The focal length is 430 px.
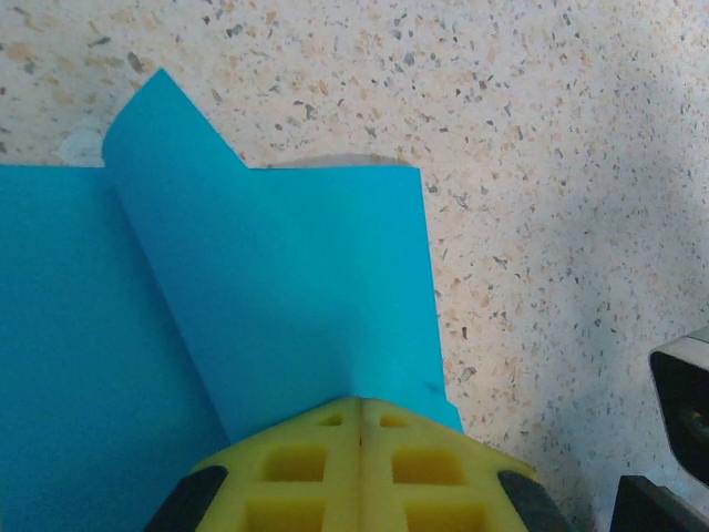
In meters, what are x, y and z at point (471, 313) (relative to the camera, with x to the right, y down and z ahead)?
(0.034, 0.014, 0.126)

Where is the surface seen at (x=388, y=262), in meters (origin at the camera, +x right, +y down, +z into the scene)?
(0.008, -0.001, 0.101)

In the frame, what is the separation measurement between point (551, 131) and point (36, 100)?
14.7 centimetres

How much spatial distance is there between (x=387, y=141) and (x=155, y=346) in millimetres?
73

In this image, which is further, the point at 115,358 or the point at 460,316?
the point at 460,316

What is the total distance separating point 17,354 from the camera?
0.207 feet

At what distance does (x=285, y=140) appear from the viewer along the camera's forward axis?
96mm

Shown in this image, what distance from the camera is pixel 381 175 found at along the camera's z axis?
0.339ft

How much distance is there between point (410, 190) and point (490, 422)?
7.4 centimetres

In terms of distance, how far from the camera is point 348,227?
0.094 m

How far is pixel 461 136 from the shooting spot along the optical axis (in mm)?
126

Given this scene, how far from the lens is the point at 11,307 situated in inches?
2.47

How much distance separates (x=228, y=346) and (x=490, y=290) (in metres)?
0.084

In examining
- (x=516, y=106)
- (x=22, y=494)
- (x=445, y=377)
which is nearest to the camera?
(x=22, y=494)

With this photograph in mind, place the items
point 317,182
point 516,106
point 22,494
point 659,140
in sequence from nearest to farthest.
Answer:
1. point 22,494
2. point 317,182
3. point 516,106
4. point 659,140

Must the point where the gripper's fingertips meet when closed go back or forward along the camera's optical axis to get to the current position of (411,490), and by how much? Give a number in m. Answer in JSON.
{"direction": "back", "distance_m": 0.034}

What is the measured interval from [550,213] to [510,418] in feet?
0.230

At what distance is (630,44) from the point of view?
0.185 m

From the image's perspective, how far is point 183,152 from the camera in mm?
72

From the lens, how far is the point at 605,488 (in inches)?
6.38

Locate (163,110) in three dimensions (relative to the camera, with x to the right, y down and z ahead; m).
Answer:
(-0.032, -0.026, 0.071)

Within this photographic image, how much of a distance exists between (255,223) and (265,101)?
1.28 inches

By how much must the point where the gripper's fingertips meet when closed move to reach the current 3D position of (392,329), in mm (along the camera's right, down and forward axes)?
(8, -19, 8)

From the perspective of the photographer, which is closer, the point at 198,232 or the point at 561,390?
the point at 198,232

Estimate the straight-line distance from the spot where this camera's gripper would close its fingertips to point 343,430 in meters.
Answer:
0.019

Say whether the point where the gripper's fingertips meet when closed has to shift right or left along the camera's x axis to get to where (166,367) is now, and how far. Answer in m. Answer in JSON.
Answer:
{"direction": "left", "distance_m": 0.034}

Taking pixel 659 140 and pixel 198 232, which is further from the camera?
pixel 659 140
